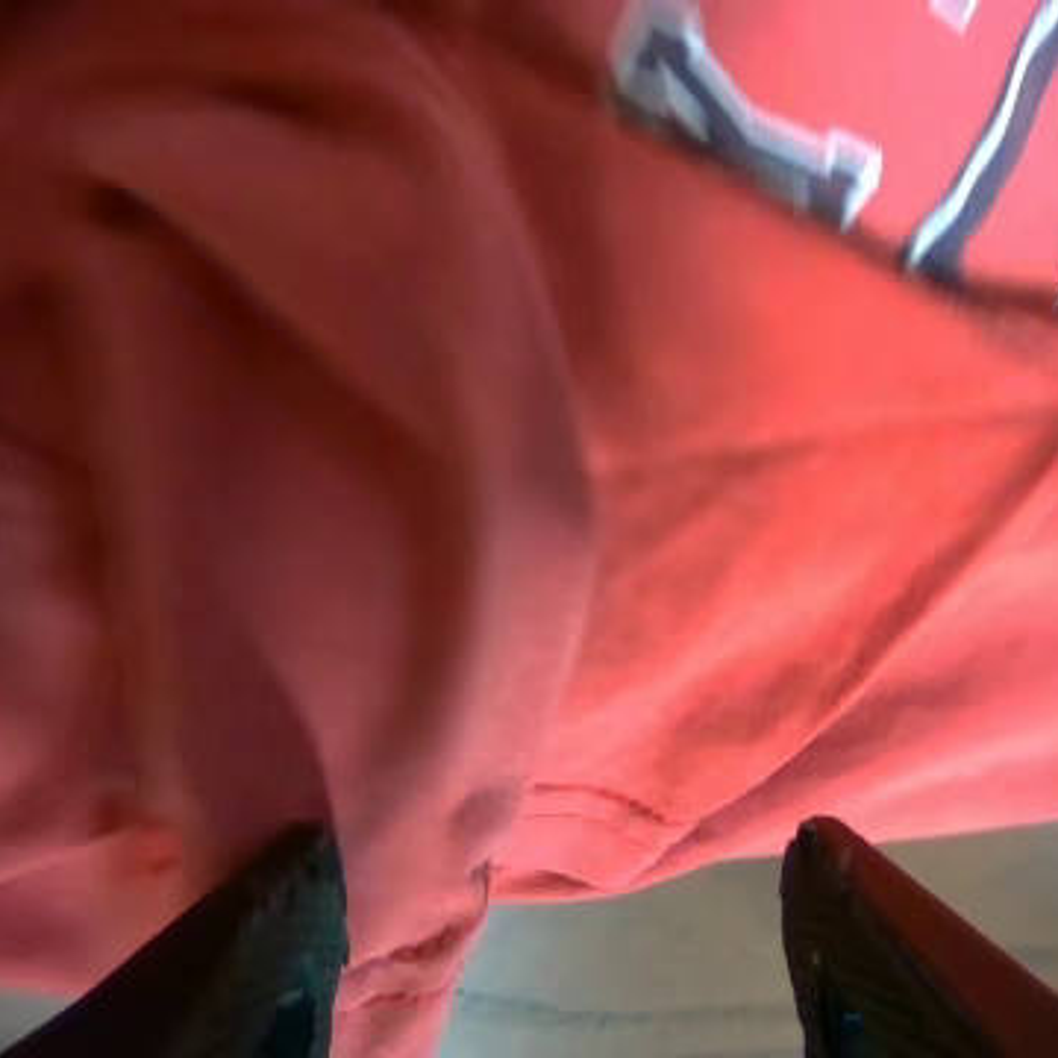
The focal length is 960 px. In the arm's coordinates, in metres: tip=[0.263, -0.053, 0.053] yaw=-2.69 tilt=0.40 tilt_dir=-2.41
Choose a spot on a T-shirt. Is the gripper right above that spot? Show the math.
T-shirt: pixel (398, 421)
Spot straight below the gripper: (467, 715)
Error right in the picture ~ -0.006 m
Error up in the picture ~ 0.038 m
Picture right, in the arm's axes = (cos(yaw), sin(yaw)) = (cos(-2.69), sin(-2.69)) = (-0.900, -0.436)
Picture up, in the arm's axes = (-sin(yaw), cos(yaw)) = (0.436, -0.900)
Move = error right * picture right + error up * picture up = -0.006 * (-0.900, -0.436) + 0.038 * (0.436, -0.900) = (0.022, -0.032) m
Goal = tip + move = (0.263, -0.053) + (0.022, -0.032) = (0.285, -0.085) m
Length of the move = sqrt(0.022**2 + (-0.032)**2) = 0.039 m
Lined up (within 0.02 m)? 0.039 >= 0.02, so no
